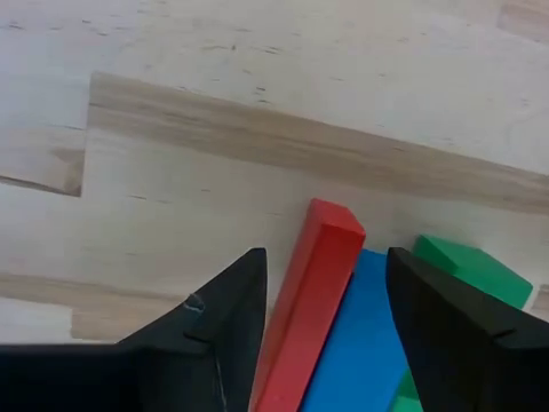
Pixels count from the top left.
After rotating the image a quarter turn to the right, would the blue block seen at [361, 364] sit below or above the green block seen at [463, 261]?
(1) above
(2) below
1
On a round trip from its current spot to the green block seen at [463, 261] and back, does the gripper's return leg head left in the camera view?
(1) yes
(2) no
1
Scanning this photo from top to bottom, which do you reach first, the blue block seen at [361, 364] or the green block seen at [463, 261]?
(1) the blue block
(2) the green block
2
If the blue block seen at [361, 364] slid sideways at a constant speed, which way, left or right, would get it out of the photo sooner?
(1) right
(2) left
1
